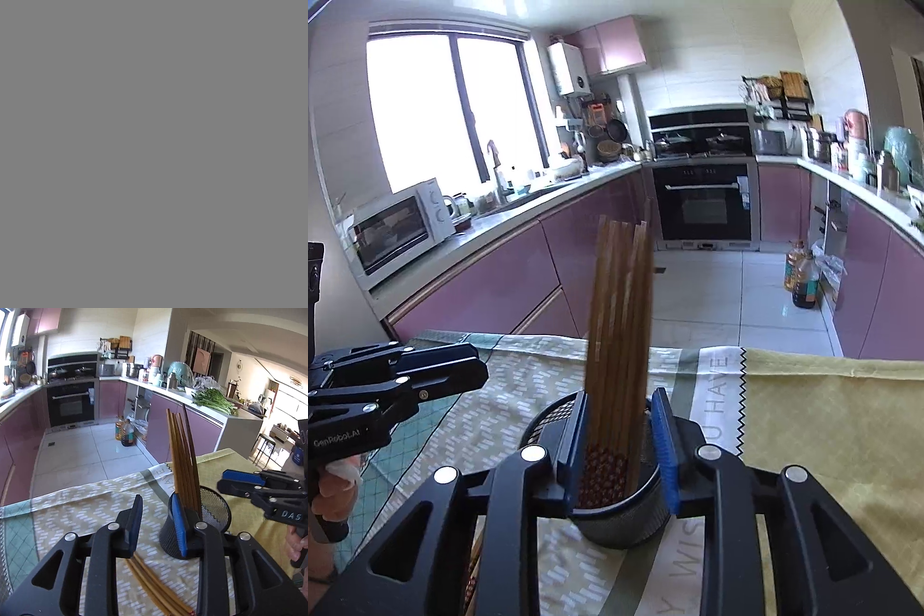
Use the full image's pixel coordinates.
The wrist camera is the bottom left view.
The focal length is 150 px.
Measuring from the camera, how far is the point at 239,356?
10.341ft

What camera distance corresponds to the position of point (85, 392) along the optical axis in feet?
5.98

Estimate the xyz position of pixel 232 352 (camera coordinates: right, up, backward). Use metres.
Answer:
(2.385, 3.353, -3.024)

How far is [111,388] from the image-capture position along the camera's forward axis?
1.99 meters

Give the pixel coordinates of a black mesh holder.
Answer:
(213, 516)

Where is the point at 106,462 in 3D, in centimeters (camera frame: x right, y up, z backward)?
(-51.0, -0.9, -152.7)

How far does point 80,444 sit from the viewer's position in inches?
68.52

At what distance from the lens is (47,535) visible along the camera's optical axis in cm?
18.2

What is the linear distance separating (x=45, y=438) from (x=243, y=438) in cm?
244.1

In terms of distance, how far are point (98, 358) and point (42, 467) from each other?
1957mm

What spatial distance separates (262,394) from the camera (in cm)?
445.6

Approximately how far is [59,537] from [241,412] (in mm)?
1175

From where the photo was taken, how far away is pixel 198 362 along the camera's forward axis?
2.89 meters

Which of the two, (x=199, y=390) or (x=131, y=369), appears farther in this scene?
(x=131, y=369)

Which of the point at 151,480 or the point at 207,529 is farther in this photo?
the point at 151,480

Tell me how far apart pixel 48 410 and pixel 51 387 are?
34.9 cm

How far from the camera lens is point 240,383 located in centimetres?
376.8

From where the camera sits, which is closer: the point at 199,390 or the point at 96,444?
the point at 199,390
